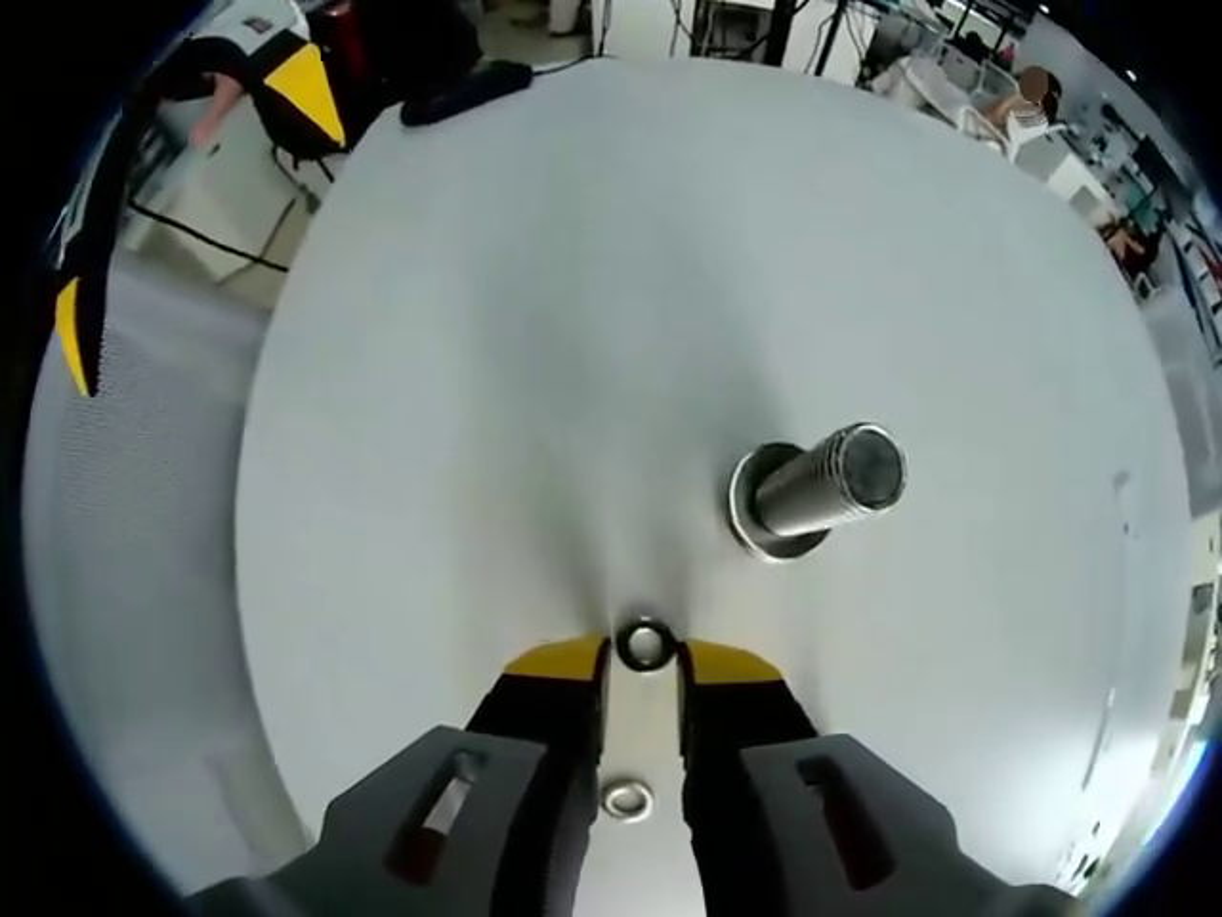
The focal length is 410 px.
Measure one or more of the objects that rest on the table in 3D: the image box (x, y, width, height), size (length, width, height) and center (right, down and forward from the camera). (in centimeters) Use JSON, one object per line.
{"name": "silver metal bolt", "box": [754, 424, 151, 113], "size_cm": [2.1, 1.8, 6.7], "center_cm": [5.0, 1.0, 9.9]}

